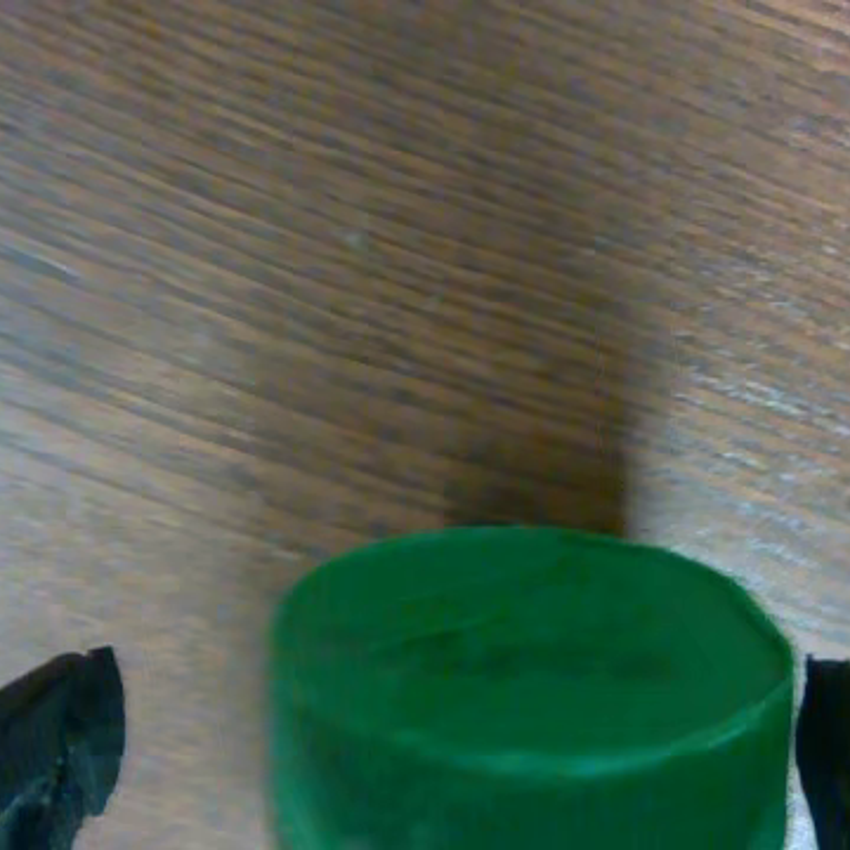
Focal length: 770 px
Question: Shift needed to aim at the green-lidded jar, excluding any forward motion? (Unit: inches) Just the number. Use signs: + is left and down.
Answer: -0.5, -0.2

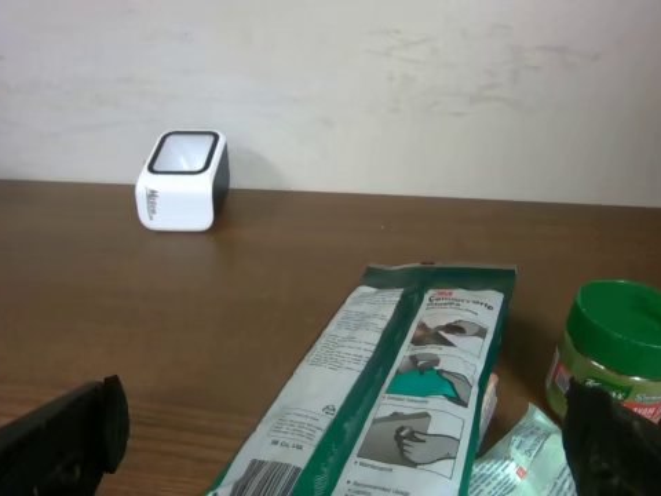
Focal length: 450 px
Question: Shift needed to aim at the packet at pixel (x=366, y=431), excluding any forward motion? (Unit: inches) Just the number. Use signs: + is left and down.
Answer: -0.7, 5.1

